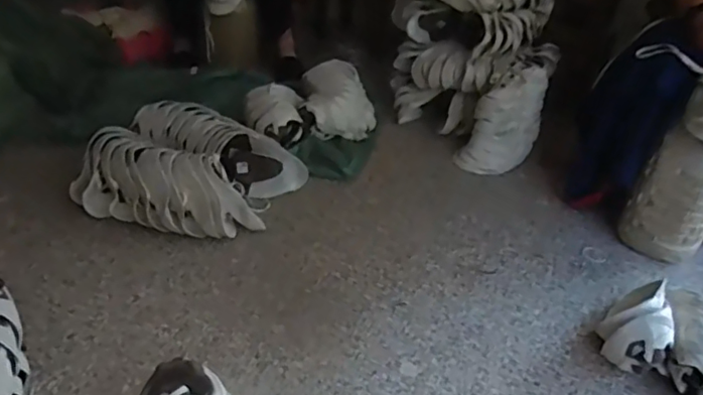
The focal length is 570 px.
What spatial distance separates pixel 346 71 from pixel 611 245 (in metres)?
0.983

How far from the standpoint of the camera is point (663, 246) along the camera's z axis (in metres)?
1.341

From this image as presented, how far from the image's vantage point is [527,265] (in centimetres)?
130.9

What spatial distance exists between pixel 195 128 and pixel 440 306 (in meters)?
0.737

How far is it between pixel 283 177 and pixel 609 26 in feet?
4.197

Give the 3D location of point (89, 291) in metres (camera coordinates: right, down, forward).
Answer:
(-0.520, 0.187, 1.132)

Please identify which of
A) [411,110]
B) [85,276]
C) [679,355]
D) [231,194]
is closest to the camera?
[679,355]

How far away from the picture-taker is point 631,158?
1.318 meters

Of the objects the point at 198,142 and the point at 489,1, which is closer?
the point at 198,142

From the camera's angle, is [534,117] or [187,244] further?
[534,117]

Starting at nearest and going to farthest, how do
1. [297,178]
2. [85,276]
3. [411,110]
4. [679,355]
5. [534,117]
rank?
1. [679,355]
2. [85,276]
3. [297,178]
4. [534,117]
5. [411,110]

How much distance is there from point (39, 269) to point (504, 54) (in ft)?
4.403

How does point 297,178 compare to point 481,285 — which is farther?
point 297,178

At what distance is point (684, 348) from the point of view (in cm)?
102.0

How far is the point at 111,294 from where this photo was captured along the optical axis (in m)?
1.130

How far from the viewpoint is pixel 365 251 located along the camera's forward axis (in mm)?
1294

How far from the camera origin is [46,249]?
1211 millimetres

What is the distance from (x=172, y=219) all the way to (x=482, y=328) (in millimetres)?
699

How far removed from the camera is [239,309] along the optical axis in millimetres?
1123

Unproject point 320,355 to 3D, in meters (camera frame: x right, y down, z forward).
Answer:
(-0.056, 0.288, 1.046)

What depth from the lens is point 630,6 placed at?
191.1 cm

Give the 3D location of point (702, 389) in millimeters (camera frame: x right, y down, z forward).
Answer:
(599, 328, 976)

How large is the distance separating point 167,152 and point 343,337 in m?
0.597
